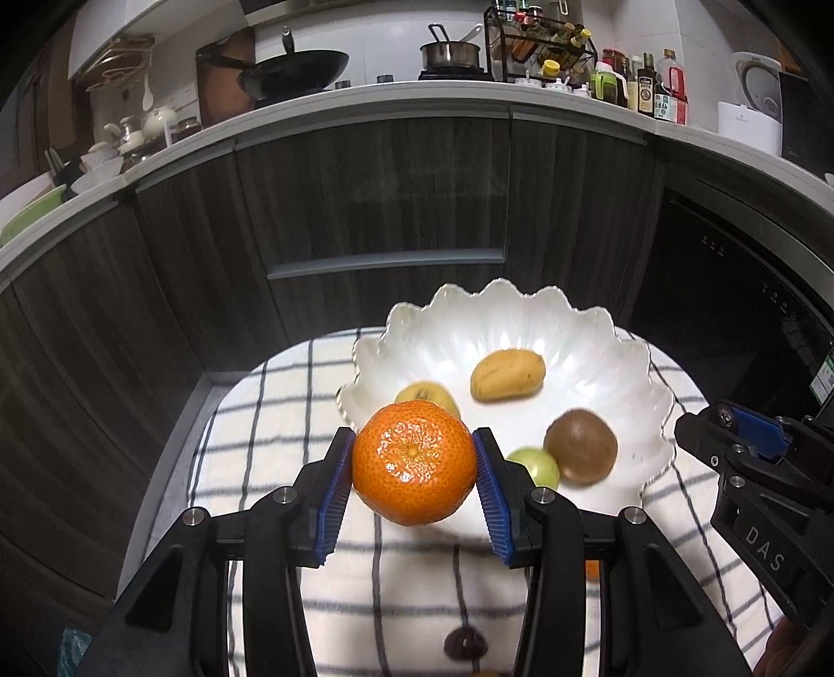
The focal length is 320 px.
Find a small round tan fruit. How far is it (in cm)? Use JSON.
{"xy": [430, 391], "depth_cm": 23.9}
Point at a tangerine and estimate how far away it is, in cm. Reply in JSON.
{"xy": [415, 461], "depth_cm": 9.4}
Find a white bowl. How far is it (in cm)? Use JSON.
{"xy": [598, 372], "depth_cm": 29.5}
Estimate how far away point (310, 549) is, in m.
0.059
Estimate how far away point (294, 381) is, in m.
0.354
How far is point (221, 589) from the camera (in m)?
0.050
